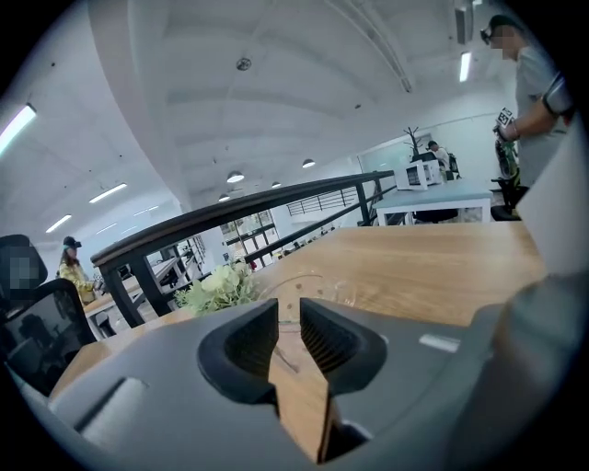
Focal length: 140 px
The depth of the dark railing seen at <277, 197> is 61.3 centimeters.
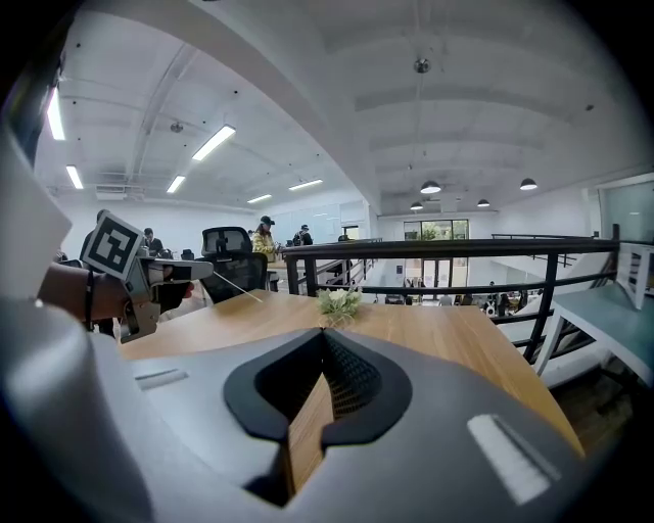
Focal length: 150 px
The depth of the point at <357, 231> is 545.4 centimeters.
